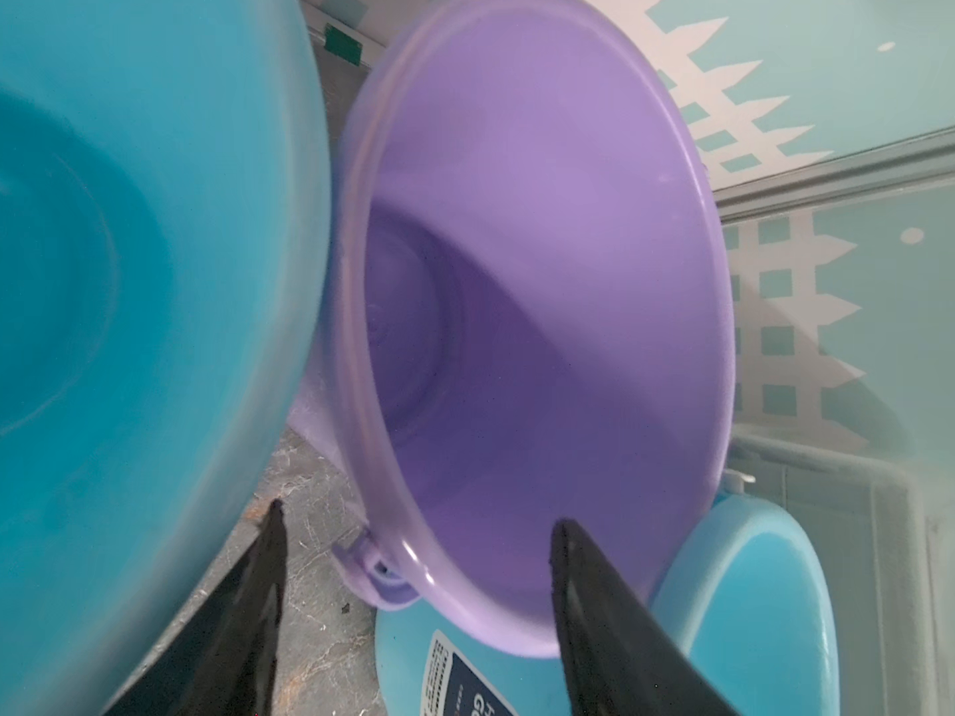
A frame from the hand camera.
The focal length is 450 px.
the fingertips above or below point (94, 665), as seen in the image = Above.
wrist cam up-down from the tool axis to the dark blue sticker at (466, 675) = Down 0.135 metres.
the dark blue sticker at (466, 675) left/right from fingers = Right 0.023 metres.
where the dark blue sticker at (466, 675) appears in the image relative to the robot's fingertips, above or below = Below.
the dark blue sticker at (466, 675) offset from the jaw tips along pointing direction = 0.043 metres.
